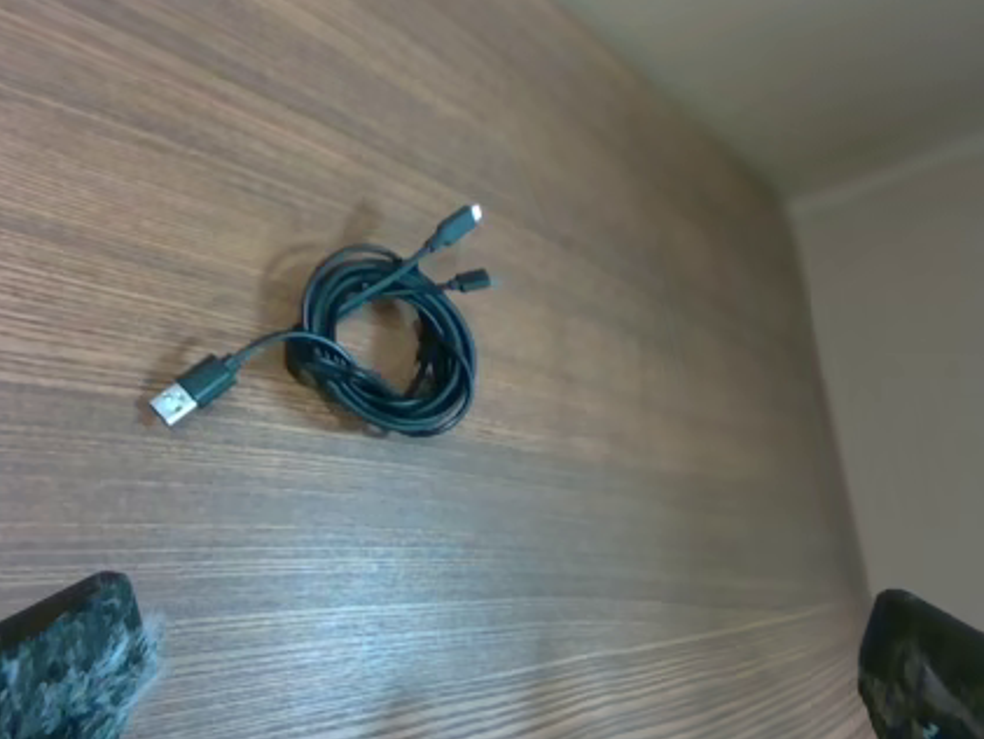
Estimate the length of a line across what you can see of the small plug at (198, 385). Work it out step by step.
Real span ≈ 3.1 cm
Edges: (160, 415), (229, 363)
Apparent span = √((229 − 160)² + (415 − 363)²) = 86 px
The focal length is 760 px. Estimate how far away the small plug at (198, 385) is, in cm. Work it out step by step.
Depth = focal length × real span / apparent span = 760 × 3.1 / 86 = 27.4 cm
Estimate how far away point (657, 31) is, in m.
0.69
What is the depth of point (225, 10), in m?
0.35
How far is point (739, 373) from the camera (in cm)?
72.9
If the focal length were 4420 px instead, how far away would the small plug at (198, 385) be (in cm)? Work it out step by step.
Depth = focal length × real span / apparent span = 4420 × 3.1 / 86 = 159.3 cm
